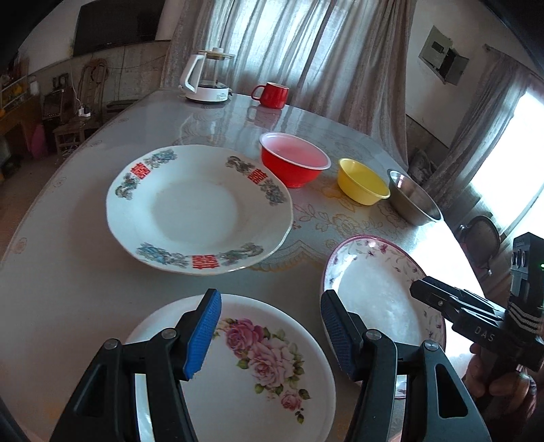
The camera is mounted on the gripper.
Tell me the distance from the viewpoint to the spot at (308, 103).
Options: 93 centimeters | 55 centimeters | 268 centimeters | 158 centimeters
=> 158 centimeters
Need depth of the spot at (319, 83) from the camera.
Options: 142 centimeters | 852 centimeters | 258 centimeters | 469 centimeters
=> 142 centimeters
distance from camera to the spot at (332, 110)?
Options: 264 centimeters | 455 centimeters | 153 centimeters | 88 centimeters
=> 153 centimeters
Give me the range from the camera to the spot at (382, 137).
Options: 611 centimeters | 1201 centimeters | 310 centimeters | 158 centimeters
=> 158 centimeters
